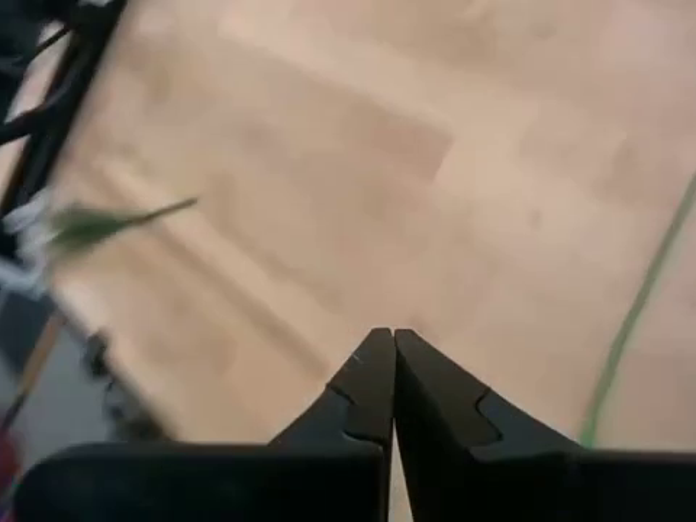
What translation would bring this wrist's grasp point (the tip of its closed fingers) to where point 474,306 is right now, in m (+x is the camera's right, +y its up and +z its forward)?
(0.092, -0.018, 0.272)

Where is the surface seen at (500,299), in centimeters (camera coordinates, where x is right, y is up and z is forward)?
(12.1, -3.0, 37.2)

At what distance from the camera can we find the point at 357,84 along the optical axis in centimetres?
46.4

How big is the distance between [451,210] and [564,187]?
89 mm

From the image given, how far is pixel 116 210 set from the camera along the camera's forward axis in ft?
2.073

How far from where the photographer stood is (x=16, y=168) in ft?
2.442

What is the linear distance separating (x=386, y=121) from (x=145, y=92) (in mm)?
375

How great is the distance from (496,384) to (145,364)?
413mm

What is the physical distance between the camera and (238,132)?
0.537 metres

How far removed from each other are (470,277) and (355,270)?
4.22 inches

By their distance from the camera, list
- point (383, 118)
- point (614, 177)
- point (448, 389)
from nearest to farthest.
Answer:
point (448, 389) < point (614, 177) < point (383, 118)

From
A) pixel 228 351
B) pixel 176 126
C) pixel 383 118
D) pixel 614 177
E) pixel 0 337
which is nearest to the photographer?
pixel 614 177

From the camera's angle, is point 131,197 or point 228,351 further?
point 131,197

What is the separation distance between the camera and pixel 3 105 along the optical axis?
250.0 cm

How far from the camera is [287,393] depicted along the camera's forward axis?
0.460 meters

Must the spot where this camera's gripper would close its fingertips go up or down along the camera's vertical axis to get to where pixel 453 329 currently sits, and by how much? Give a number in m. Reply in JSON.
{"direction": "down", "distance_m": 0.038}

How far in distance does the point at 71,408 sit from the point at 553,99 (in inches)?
90.51

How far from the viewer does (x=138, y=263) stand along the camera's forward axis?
59.7cm

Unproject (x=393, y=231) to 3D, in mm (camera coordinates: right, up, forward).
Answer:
(41, 27, 426)

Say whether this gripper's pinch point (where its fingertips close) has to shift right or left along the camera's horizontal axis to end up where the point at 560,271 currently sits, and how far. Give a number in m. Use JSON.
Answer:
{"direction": "right", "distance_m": 0.150}

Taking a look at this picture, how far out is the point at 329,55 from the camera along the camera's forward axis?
48.6 centimetres

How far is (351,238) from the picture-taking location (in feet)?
1.464

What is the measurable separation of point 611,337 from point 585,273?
0.049m

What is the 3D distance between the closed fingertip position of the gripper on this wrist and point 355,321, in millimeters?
326

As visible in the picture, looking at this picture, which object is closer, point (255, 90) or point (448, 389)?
point (448, 389)

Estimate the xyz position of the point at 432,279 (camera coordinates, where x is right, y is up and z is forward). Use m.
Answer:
(0.073, -0.015, 0.402)

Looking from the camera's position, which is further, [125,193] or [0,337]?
[0,337]
